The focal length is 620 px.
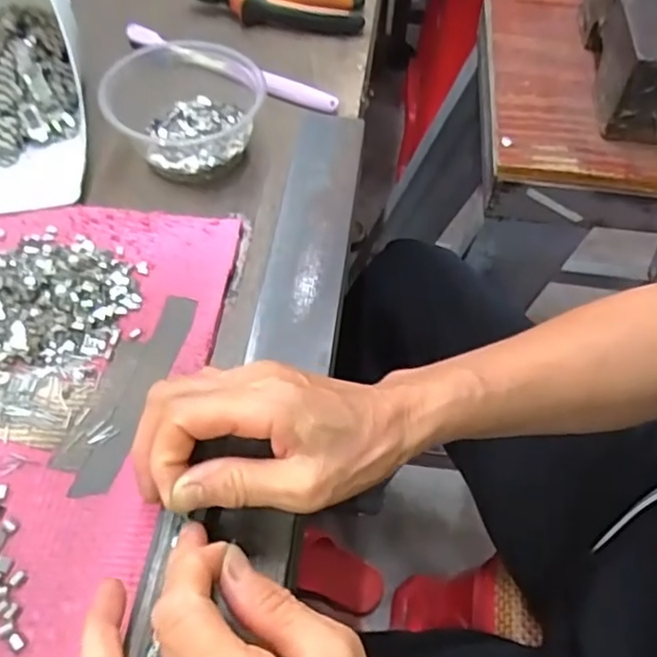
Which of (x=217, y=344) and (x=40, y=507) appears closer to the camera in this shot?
(x=40, y=507)

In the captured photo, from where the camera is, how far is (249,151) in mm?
465

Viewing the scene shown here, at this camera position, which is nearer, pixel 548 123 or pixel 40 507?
pixel 40 507

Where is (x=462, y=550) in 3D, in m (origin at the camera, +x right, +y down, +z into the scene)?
(0.213, 0.351, 0.984)

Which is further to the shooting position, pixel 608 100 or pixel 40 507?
pixel 608 100

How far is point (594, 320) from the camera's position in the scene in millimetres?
344

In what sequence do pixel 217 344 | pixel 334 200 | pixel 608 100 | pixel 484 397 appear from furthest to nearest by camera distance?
pixel 608 100, pixel 334 200, pixel 217 344, pixel 484 397

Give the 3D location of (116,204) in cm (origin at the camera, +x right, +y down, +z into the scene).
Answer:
(-14.2, -8.4, 42.8)

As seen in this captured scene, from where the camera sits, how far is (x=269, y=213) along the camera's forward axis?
433mm

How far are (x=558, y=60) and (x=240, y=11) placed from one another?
1.005 feet

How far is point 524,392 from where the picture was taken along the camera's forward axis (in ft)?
1.064

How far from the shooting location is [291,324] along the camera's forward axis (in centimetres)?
38.0

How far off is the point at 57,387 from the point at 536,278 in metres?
0.460

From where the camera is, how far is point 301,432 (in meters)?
0.273

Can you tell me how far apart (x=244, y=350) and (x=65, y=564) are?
0.142 metres

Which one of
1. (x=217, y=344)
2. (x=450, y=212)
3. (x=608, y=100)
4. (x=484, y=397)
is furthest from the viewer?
(x=450, y=212)

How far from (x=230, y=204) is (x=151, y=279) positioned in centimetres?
8.6

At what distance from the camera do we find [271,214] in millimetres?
432

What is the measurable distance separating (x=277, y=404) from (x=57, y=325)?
16.2 cm

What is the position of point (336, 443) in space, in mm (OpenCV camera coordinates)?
(4, 51, 278)

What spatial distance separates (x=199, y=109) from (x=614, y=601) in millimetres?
430

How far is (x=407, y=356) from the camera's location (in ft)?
1.881

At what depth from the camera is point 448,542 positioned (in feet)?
3.232
